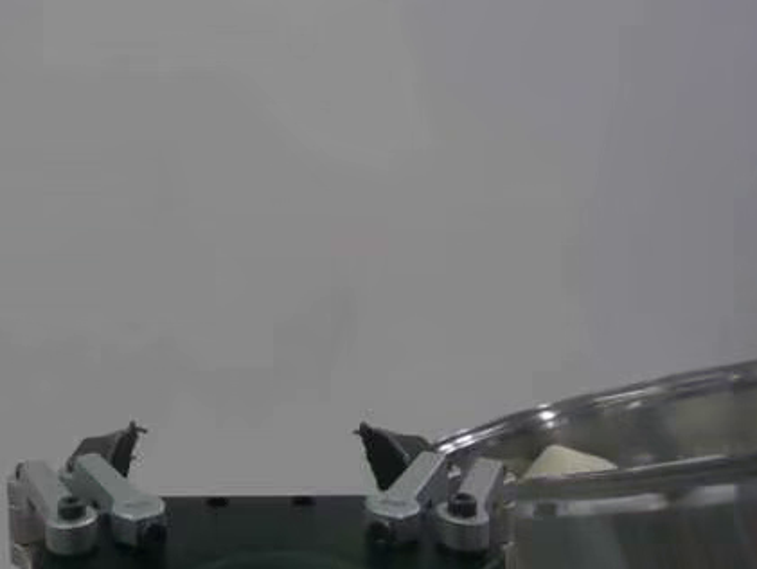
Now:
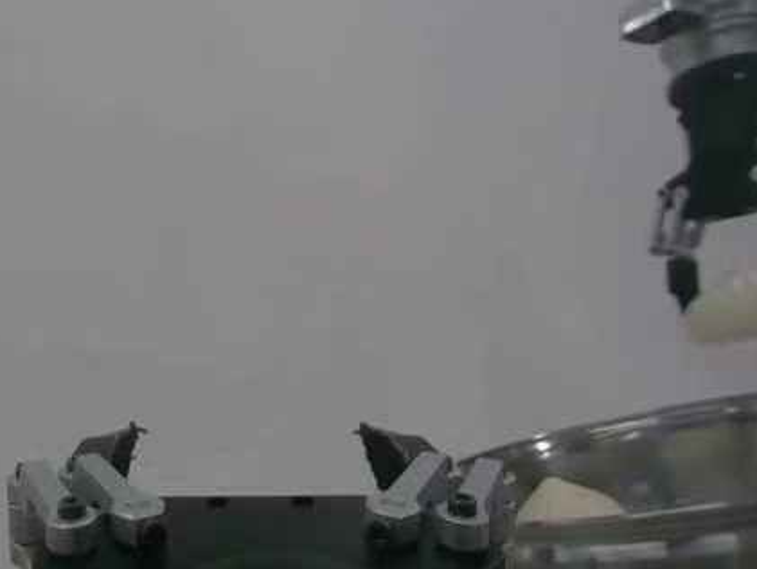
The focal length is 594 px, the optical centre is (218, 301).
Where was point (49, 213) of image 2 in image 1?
[54, 190]
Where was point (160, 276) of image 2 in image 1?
[166, 252]
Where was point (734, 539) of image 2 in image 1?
[733, 489]
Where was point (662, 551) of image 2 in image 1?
[662, 503]
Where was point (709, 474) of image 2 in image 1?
[711, 440]
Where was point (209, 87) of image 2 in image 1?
[213, 63]
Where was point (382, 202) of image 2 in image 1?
[386, 178]
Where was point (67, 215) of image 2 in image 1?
[72, 192]
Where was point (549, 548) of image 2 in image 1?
[551, 503]
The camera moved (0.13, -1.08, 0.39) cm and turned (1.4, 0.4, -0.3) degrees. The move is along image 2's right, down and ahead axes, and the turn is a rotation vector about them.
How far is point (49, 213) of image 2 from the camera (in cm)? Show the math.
Match in image 1: (54, 190)
Lens distortion: small
With the camera's turn undone = (54, 190) rotated by (-1.4, -0.4, 0.3) degrees = (51, 204)
Disparity in y = 204 − 213 = -9 px, too small to triangulate
Depth by eye ≈ 67.2 cm
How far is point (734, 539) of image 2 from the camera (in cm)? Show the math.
Match in image 1: (733, 489)
Lens distortion: small
With the camera's turn undone = (733, 489) rotated by (-1.4, -0.4, 0.3) degrees = (729, 507)
Disparity in y = 507 − 539 = -32 px
Pixels from centre = 507 − 301 = 206 px
Depth = (focal length × move down − pixels from centre × move ahead) ÷ disparity = (594 × (-1.08) − 206 × 0.39) ÷ (-32) = (-641.52 − 80.34) ÷ (-32) = -721.86 ÷ (-32) = 22.6 cm
